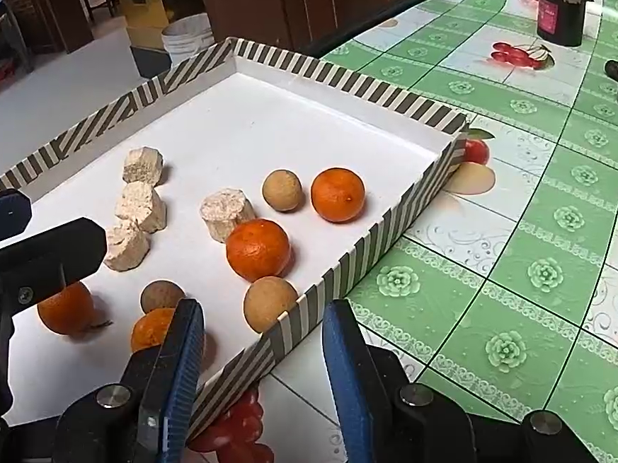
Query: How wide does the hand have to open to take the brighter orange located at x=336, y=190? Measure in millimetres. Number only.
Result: 31
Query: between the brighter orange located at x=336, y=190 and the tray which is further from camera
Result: tray
